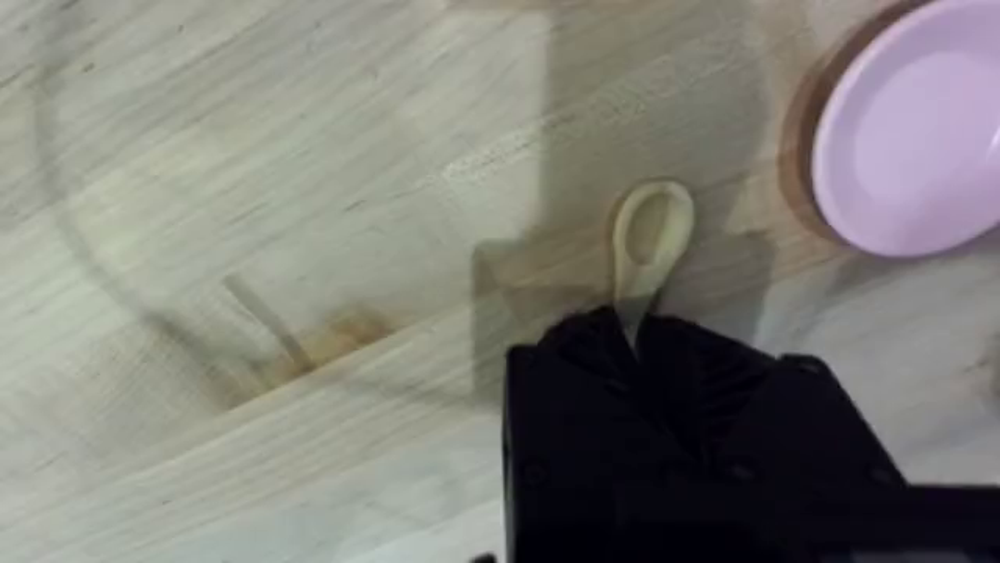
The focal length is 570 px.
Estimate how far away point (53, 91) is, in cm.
16.6
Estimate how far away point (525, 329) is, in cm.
20.8
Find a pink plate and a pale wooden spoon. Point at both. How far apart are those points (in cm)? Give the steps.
Pink plate: at (922, 149), depth ≈ 18.2 cm
Pale wooden spoon: at (647, 236), depth ≈ 19.7 cm
Difference in the image plane ≈ 8.8 cm
Depth difference = 19.7 − 18.2 = 1.5 cm
Straight-line distance = √(difference in the image plane² + depth difference²) = √(8.8² + 1.5²) = 8.9 cm
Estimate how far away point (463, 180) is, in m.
0.183
